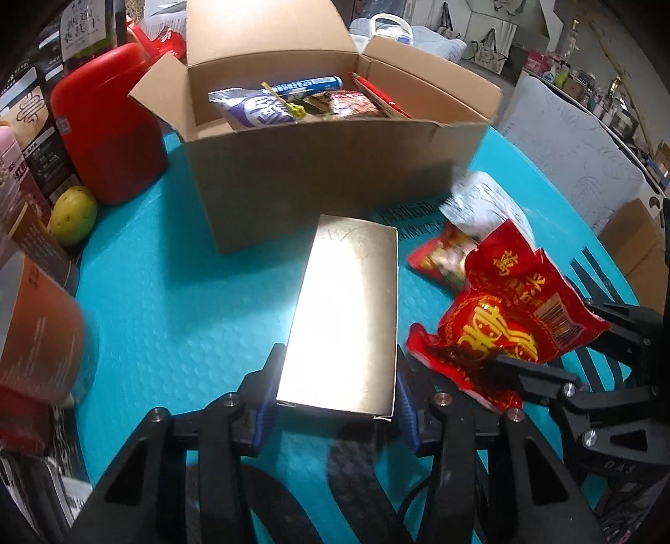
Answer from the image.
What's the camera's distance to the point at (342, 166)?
about 13.9 cm
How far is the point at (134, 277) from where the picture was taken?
about 14.5 cm
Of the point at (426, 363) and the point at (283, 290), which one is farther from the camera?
the point at (283, 290)
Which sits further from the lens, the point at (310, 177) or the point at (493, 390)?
the point at (310, 177)
